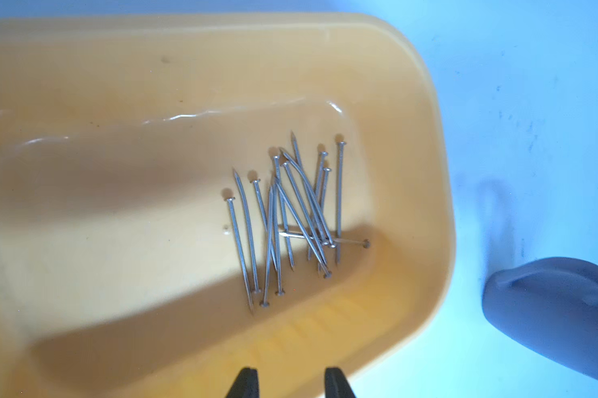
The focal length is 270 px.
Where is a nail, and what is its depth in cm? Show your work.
Position in the image: (230, 200)
Endpoints: (229, 197), (249, 308)
Size in the image = sqrt((249 - 229)^2 + (308 - 197)^2) = 113 px
Real size: about 6.8 cm
Distance = focal length * real size / size in the image = 270 * 6.8 / 113 = 16.2 cm
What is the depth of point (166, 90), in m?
0.132
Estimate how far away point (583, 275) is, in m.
0.203
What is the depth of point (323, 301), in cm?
19.5
